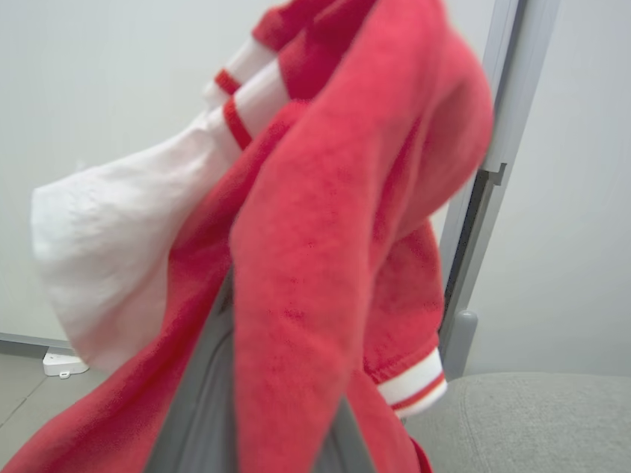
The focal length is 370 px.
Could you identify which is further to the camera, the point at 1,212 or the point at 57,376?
the point at 57,376

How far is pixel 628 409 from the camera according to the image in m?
0.349

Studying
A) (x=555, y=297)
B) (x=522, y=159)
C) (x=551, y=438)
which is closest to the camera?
(x=551, y=438)

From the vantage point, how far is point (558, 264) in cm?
64.7

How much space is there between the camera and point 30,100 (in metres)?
0.517

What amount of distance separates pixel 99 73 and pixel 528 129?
63.2 centimetres

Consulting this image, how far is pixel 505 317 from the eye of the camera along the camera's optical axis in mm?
690

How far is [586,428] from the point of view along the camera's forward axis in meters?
0.322

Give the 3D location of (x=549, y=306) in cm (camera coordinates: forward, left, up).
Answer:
(68.0, -40.0, -12.1)

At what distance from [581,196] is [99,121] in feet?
2.465

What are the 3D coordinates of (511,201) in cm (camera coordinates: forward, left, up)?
(60.2, -29.6, 5.4)

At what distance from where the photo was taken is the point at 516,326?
0.698m

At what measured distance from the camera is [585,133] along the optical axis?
1.843 feet

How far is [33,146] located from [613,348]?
1.082 meters

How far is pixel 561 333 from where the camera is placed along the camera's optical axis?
2.308 ft

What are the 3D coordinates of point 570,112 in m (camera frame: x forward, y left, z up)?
(0.549, -0.352, 0.173)

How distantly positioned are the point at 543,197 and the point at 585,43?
8.36 inches

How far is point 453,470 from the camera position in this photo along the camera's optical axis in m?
0.318

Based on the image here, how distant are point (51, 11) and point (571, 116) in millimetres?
754

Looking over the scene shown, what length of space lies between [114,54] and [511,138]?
58.9 centimetres

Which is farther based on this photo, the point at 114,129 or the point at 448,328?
the point at 448,328

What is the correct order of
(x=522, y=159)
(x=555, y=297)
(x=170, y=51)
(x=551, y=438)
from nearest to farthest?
(x=551, y=438), (x=170, y=51), (x=522, y=159), (x=555, y=297)

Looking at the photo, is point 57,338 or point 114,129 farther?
point 57,338
